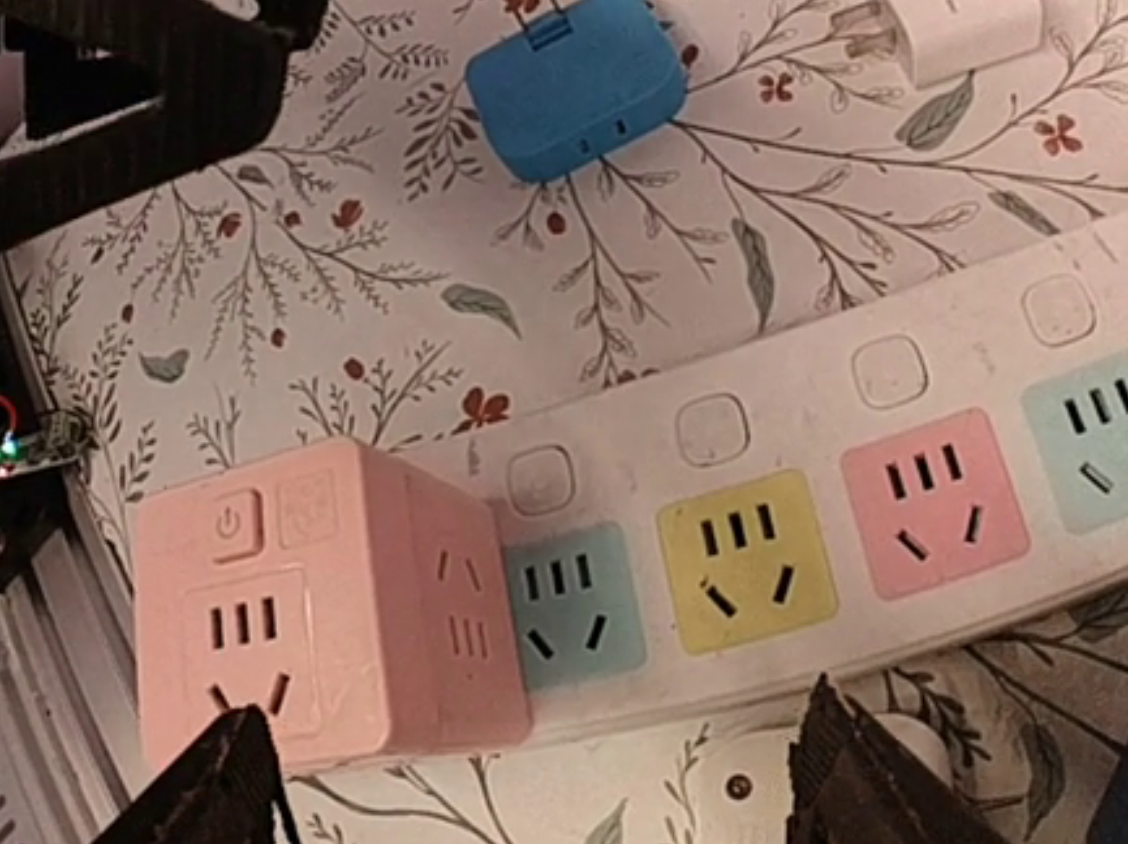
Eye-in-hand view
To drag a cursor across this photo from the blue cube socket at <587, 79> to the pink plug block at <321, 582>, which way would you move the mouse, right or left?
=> left
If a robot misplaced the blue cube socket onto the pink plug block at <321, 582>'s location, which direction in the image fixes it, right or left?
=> right
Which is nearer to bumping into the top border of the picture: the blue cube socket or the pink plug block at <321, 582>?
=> the blue cube socket
